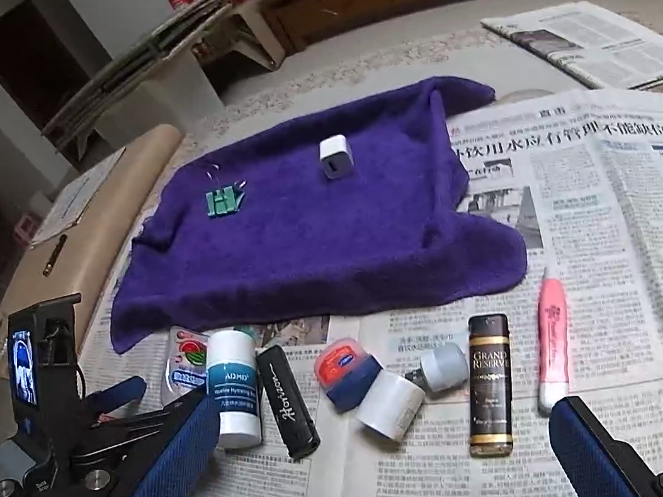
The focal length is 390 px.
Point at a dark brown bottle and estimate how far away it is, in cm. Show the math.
Position in the image: (488, 385)
Opposite edges: (468, 386), (512, 385)
Size in pixels = √((512 − 468)² + (386 − 385)²) = 44 px
Physical size ≈ 2.3 cm
Distance from the camera = focal length × physical size ÷ size in pixels = 390 × 2.3 ÷ 44 = 20.4 cm
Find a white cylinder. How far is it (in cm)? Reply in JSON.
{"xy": [390, 404], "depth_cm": 19.2}
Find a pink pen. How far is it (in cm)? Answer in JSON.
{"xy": [552, 345], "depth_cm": 19.2}
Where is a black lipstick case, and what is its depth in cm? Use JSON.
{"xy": [287, 402], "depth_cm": 22.9}
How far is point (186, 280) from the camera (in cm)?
34.5
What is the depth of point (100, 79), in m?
1.042
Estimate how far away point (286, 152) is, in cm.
39.6
